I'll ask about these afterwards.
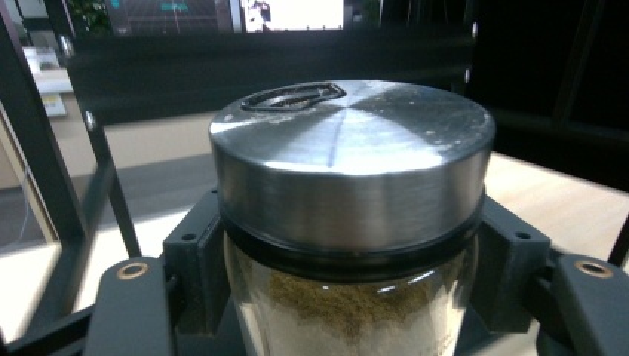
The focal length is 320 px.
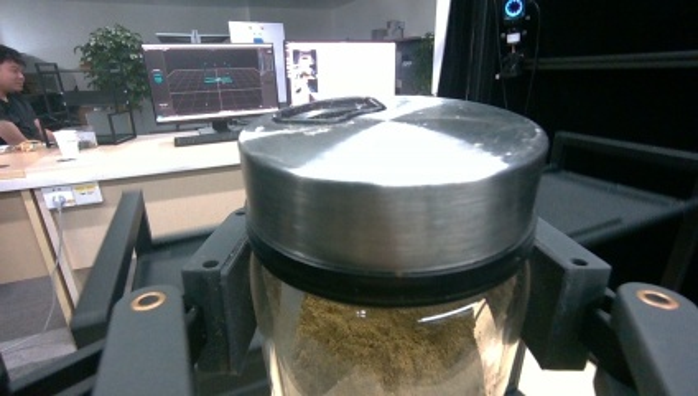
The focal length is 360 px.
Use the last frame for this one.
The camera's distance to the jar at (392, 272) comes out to 0.054 m.
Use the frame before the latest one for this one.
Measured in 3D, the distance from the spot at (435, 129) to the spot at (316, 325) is 0.046 m.
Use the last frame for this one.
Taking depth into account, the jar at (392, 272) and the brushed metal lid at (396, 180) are 0.014 m apart.
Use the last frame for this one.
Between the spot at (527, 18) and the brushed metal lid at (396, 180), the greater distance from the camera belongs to the spot at (527, 18).
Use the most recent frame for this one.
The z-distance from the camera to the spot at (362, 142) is 0.062 m.
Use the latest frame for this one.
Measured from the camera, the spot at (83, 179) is 1.252 m away.
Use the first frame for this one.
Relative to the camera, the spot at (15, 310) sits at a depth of 0.278 m.
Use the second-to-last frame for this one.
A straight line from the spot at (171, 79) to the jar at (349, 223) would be 0.198 m long.
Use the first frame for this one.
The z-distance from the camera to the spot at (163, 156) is 1.439 m.
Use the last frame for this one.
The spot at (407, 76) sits 4.915 m from the camera.
